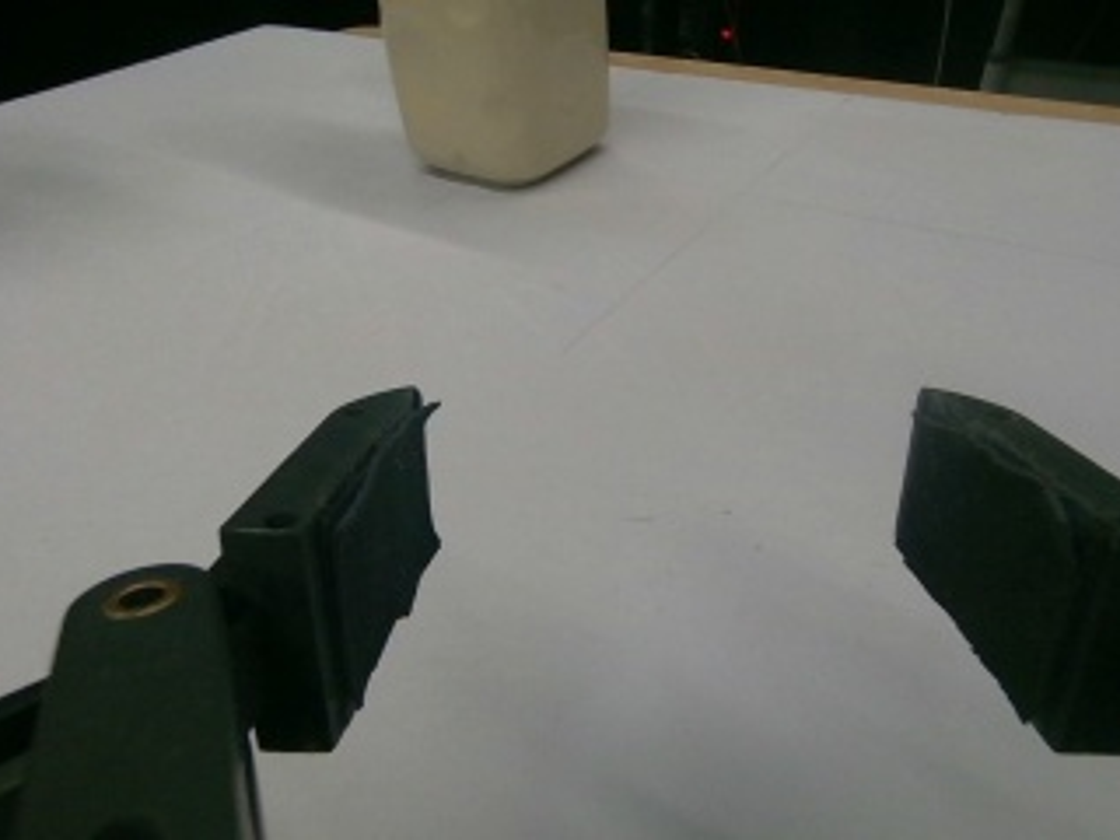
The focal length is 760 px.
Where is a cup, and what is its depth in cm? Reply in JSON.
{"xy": [498, 82], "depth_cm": 30.8}
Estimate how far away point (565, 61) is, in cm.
32.3
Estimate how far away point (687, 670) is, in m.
0.154
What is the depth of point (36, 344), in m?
0.265
